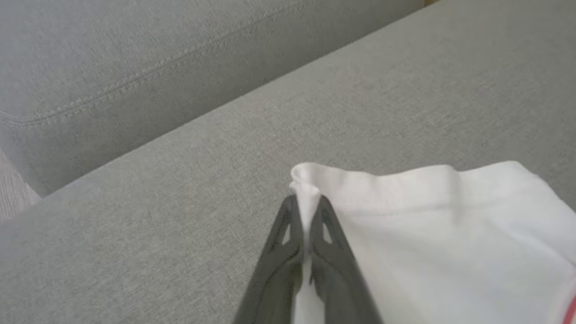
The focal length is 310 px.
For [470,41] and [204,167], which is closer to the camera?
[204,167]

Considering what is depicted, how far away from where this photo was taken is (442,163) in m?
0.174

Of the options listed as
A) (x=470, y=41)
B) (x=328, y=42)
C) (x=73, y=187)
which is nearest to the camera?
(x=73, y=187)

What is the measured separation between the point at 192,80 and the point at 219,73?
0.092 feet

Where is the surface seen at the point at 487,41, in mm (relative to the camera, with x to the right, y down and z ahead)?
(156, -94, 234)

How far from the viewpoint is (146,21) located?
1.036ft

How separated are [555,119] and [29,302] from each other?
0.322 metres

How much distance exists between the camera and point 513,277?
129 millimetres

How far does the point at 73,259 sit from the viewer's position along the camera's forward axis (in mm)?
174

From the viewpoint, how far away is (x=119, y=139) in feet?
1.025

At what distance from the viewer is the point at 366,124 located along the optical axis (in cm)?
19.9

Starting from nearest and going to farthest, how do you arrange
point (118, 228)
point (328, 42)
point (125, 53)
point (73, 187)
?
point (118, 228) < point (73, 187) < point (125, 53) < point (328, 42)

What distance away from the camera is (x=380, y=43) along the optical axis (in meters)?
0.258

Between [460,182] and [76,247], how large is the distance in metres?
0.217

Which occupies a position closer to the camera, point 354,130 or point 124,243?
point 124,243

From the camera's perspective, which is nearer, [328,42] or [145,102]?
[145,102]

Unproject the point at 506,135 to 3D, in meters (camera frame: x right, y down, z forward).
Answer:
(0.132, -0.016, 0.179)

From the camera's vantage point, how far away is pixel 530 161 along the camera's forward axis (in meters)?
0.167

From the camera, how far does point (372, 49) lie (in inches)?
10.06

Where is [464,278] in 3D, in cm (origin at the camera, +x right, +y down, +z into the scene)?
(7.9, 5.2, 13.0)

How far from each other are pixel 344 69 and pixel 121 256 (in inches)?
7.77

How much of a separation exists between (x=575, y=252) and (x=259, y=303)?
5.93 inches

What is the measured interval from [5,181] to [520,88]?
898 millimetres
